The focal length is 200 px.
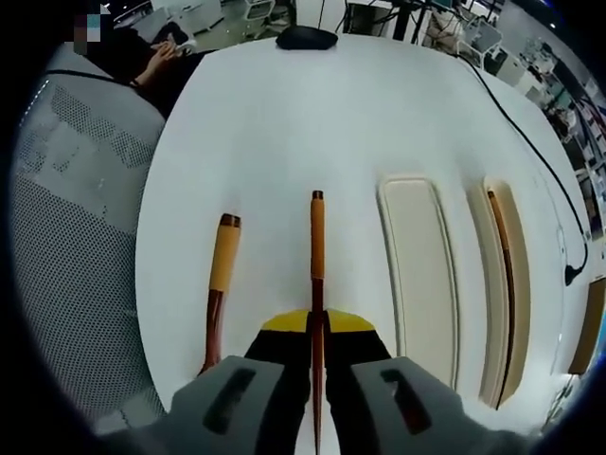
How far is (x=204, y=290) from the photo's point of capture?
12.6 cm

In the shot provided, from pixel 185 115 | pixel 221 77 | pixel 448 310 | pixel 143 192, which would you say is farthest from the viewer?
pixel 221 77

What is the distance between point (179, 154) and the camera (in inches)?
6.50

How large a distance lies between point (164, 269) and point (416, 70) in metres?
0.409

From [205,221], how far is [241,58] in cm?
27.9

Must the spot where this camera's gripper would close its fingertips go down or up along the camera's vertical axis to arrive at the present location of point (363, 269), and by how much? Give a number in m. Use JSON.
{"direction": "up", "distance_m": 0.023}

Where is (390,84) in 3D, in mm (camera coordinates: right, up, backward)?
(98, 174, -197)

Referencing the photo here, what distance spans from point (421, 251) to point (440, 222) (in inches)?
1.27

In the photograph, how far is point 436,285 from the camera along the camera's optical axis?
0.409 feet

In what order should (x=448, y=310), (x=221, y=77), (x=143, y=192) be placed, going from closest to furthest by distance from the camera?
(x=448, y=310)
(x=143, y=192)
(x=221, y=77)

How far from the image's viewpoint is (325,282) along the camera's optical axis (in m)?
0.128

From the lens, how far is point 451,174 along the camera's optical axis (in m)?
0.155

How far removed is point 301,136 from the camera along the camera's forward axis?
166mm

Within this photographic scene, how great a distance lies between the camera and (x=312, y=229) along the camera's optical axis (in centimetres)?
13.6

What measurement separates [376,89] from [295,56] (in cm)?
13.6

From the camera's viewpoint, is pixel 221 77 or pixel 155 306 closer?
pixel 155 306

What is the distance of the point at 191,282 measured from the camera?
0.127 m

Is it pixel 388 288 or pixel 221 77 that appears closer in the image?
pixel 388 288

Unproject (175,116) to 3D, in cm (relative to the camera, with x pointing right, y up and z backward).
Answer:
(-17.8, 13.8, -18.7)

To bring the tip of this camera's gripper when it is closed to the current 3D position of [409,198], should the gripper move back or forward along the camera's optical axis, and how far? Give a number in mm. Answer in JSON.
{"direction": "forward", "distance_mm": 19}

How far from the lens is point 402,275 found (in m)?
0.128

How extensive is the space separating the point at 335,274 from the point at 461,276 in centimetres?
10.6

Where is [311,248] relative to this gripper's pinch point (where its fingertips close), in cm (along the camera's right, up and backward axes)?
(-1.3, 3.7, -0.8)

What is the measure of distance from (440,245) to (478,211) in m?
0.062

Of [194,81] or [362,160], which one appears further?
[194,81]

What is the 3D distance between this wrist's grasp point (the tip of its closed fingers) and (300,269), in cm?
3.1

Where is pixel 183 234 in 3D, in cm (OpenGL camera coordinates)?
(-10.6, -1.0, -13.9)
